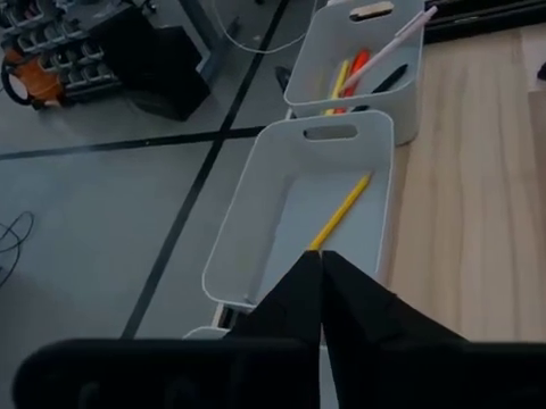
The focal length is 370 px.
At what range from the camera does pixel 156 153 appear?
2146mm

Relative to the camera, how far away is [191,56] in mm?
2121

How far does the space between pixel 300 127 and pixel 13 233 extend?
2.525 metres

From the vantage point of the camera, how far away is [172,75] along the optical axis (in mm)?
2083

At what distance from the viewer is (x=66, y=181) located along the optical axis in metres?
2.410

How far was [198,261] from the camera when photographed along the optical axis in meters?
1.544

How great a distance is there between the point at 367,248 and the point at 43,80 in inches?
129.14

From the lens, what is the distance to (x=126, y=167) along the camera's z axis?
2199mm

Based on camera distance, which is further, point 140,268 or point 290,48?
point 290,48

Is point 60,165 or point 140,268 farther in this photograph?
point 60,165

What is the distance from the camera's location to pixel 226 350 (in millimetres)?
36

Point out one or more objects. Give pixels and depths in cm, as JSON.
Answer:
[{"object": "pencil", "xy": [339, 213], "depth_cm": 36.9}]

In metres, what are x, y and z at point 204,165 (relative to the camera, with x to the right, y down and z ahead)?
(-0.347, -0.200, 1.906)

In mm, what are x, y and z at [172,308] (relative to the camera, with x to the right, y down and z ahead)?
(-391, 408, 1459)

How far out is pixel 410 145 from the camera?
15.55 inches

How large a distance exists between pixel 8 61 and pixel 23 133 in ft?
1.863

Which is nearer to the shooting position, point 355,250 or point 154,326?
point 355,250

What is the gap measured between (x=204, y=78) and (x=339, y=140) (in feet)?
7.046
